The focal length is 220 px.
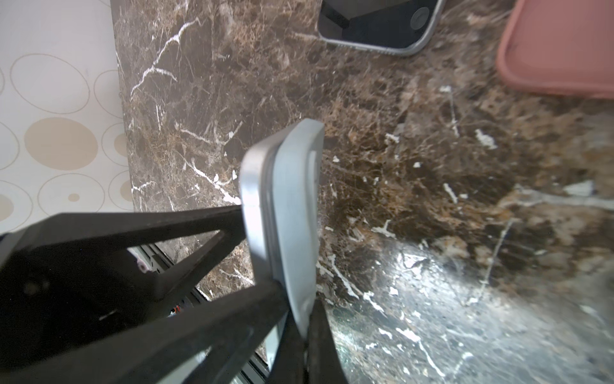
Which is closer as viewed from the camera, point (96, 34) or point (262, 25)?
point (262, 25)

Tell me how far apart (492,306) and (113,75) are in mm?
741

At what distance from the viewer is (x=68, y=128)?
467 millimetres

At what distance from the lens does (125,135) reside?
0.538 m

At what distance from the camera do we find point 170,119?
318 mm

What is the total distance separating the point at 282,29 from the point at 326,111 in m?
0.074

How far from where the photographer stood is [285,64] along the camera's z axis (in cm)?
16.7

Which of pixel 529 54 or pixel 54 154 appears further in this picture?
pixel 54 154

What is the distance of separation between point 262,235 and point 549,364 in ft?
0.451

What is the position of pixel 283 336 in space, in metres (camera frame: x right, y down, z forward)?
(-0.008, 0.046, 0.072)

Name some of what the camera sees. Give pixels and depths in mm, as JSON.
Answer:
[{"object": "light blue case", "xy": [295, 205], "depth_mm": 63}]

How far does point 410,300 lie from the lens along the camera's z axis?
129 millimetres

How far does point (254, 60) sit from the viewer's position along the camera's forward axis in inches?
7.41

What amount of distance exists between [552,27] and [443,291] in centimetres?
11.6

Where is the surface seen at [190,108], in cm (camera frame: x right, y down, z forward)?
(-15.0, -9.8, 27.5)

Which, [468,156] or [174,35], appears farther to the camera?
[174,35]

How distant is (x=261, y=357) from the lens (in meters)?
0.244

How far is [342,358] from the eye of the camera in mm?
168
